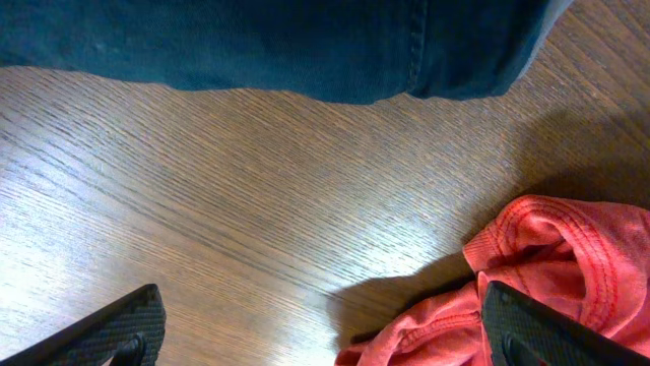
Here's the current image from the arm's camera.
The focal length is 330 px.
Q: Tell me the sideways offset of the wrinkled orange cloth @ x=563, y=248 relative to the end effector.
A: 4.6 inches right, roughly.
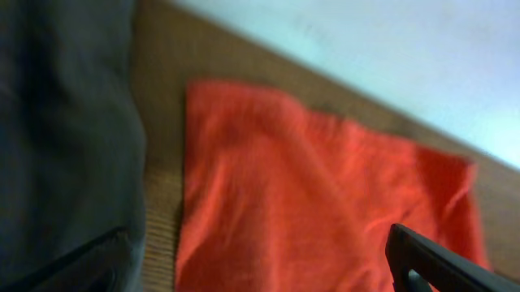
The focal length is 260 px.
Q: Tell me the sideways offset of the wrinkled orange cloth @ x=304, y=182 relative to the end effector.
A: 1.0 inches right, roughly.
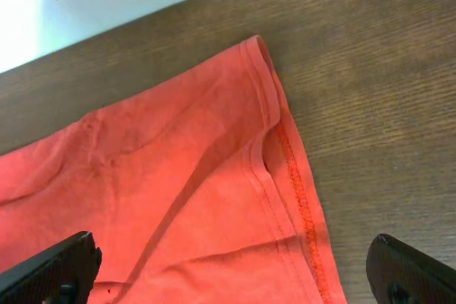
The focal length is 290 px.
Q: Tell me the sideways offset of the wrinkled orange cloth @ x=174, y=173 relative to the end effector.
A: 1.8 inches left, roughly.
